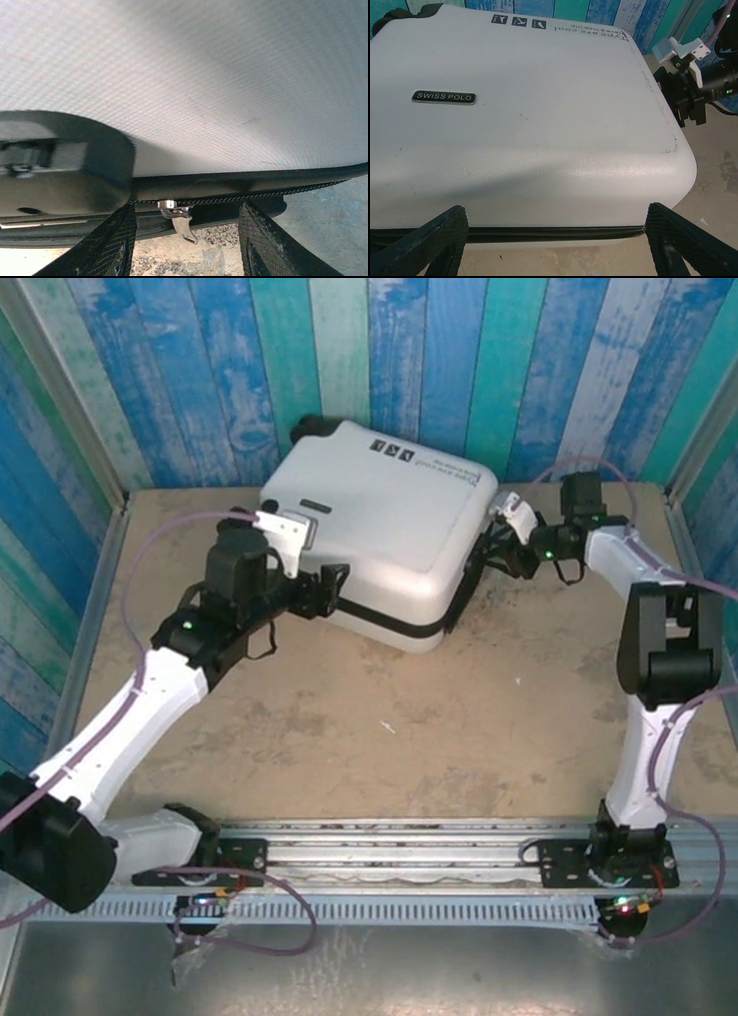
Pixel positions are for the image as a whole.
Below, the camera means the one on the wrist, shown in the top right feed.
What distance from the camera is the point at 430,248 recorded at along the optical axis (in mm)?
68

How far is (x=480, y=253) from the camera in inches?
12.58

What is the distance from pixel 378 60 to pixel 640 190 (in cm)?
27.5

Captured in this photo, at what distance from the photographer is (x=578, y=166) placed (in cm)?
18.0

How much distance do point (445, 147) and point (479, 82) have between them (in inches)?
3.14

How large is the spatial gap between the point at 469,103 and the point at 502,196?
87mm

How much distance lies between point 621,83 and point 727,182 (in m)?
0.38

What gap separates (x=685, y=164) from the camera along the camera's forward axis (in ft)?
0.66

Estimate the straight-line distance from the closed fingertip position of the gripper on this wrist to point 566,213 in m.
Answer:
0.11

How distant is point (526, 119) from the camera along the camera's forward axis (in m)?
0.20

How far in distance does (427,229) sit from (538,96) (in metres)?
0.17

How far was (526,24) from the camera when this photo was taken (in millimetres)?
312

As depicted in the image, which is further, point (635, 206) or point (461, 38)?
point (461, 38)

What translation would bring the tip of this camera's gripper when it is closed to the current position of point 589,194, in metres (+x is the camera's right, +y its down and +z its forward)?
(0.028, 0.013, 0.090)

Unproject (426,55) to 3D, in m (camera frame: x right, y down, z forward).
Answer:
(-0.136, -0.087, 0.234)

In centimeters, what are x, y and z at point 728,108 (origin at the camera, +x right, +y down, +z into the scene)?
(52.6, -9.1, 67.3)

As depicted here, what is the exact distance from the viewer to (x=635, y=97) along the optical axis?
241 millimetres

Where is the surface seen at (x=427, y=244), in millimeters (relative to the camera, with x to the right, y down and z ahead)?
(-39, 32, 67)

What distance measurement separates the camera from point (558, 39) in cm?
29.6

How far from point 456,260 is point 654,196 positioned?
6.56 inches

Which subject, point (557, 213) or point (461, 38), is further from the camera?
point (461, 38)

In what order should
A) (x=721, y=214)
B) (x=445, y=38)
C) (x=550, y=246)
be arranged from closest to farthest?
1. (x=445, y=38)
2. (x=550, y=246)
3. (x=721, y=214)

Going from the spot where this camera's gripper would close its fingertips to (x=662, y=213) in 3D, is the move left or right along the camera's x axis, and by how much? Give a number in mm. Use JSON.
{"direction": "right", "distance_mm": 38}

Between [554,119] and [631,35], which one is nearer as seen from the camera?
[554,119]

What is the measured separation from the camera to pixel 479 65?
23.5cm

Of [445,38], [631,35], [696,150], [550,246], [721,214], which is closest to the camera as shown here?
[445,38]

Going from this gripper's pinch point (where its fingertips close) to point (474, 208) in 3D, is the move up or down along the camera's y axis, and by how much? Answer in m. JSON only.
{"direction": "down", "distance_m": 0.024}
